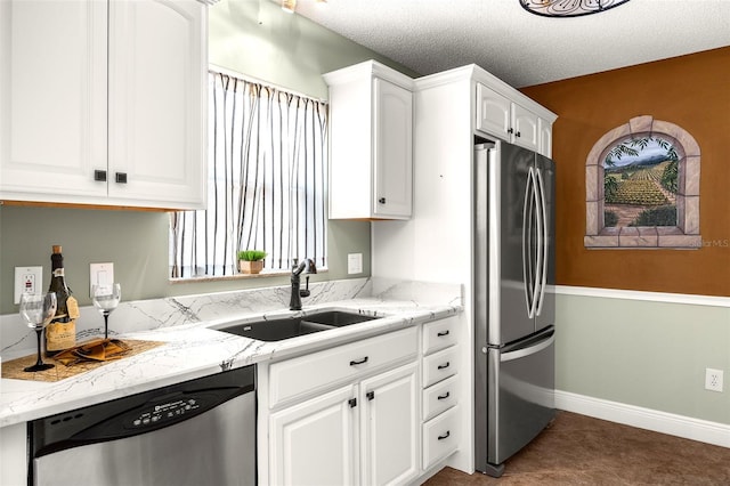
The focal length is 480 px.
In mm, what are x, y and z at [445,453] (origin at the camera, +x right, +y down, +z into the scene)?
(430, 1127, 2562)

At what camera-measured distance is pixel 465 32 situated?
2.84 metres

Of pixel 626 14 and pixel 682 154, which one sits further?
pixel 682 154

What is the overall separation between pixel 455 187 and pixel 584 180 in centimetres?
142

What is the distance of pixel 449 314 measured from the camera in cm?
257

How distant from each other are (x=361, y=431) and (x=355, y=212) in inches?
45.8

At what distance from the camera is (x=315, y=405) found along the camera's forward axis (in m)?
1.80

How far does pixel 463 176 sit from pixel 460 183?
0.04 m

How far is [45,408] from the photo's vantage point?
3.63ft

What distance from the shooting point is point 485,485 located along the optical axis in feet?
8.17

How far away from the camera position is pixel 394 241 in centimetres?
299

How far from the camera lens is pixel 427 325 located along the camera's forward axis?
7.93ft

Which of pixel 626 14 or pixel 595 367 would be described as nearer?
pixel 626 14

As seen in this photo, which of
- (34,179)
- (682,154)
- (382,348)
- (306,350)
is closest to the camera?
(34,179)

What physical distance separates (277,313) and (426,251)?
97 centimetres

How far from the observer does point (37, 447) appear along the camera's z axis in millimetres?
1131

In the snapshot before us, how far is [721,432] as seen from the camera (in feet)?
9.90

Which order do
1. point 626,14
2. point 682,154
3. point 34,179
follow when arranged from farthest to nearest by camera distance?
point 682,154
point 626,14
point 34,179

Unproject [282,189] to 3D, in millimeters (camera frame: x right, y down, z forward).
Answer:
(-452, -290, 2615)

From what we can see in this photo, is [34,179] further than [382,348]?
No

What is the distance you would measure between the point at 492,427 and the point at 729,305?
1752 millimetres

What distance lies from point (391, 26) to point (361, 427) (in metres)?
2.18

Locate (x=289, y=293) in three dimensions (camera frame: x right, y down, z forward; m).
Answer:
(-0.41, 0.27, 2.56)
